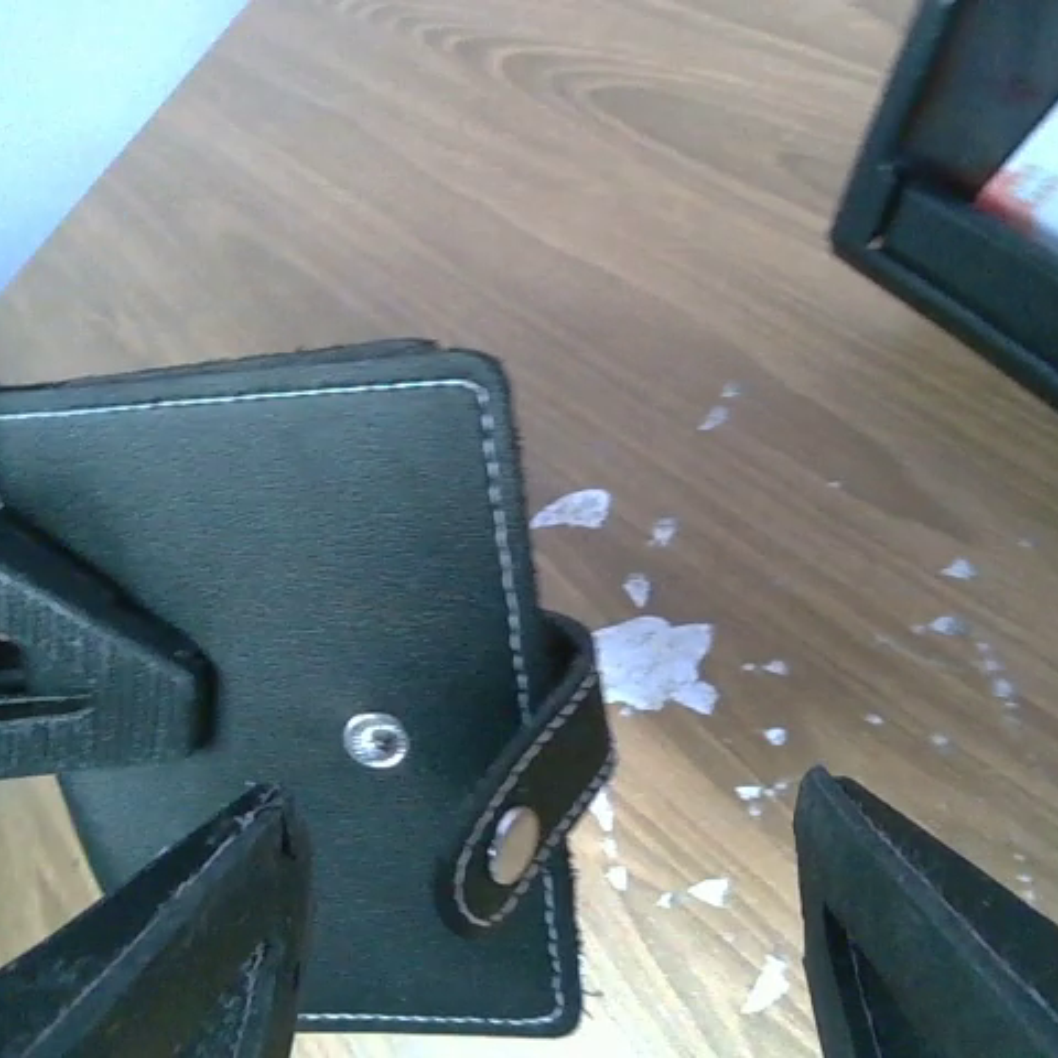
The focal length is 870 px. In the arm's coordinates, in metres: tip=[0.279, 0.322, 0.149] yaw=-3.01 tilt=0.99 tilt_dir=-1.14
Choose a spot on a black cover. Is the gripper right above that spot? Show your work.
Black cover: at (309, 508)
Spot straight below the gripper: (791, 897)
Error right in the picture ≈ -0.026 m
Error up in the picture ≈ 0.039 m
Picture right, in the arm's axes = (cos(yaw), sin(yaw)) = (cos(-3.01), sin(-3.01)) = (-0.991, -0.131)
Picture up, in the arm's axes = (-sin(yaw), cos(yaw)) = (0.131, -0.991)
Move = error right × picture right + error up × picture up = -0.026 × (-0.991, -0.131) + 0.039 × (0.131, -0.991) = (0.031, -0.035) m
New position = tip + move = (0.279, 0.322) + (0.031, -0.035) = (0.310, 0.287) m
Length of the move = √(0.031² + (-0.035)²) = 0.047 m
Lined up (within 0.02 m)? 0.047 ≥ 0.02, so no
